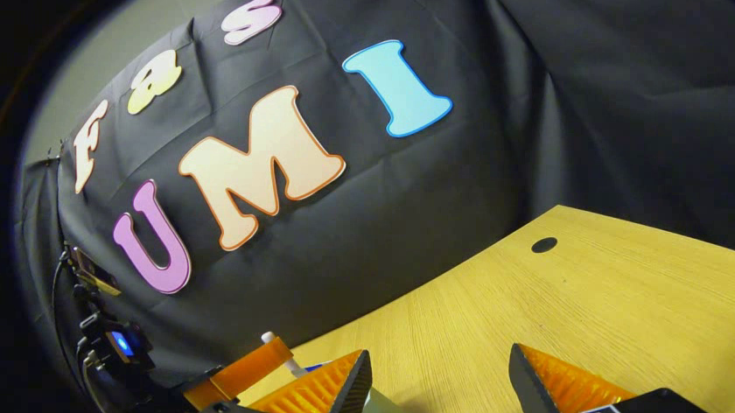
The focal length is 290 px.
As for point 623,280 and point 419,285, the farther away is point 419,285.
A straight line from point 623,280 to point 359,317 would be 54.4 cm long.
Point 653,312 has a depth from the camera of 14.9 cm.
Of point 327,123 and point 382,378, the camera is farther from point 327,123.
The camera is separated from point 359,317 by 61.0 cm.
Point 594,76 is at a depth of 43.5 cm.
